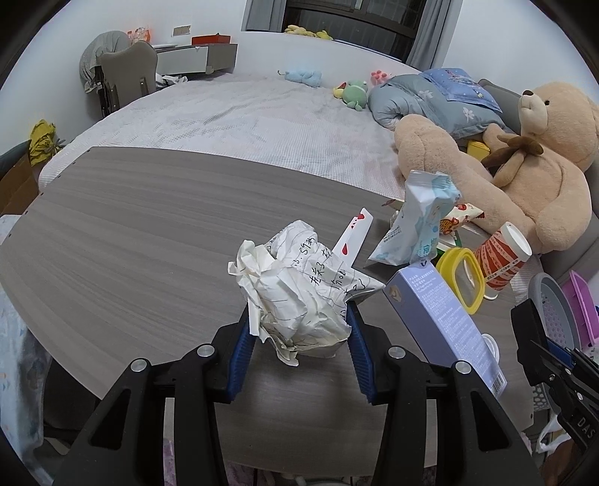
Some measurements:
Which sits further from the lens, pixel column 193, row 289 or the crumpled paper near column 300, row 295?
[A] pixel column 193, row 289 [B] the crumpled paper near column 300, row 295
A
Which sits further from the lens, pixel column 313, row 166 or pixel column 108, row 212?
[A] pixel column 313, row 166 [B] pixel column 108, row 212
A
Which sits further from the lens, pixel column 276, row 377 or pixel column 427, row 160?
[A] pixel column 427, row 160 [B] pixel column 276, row 377
A
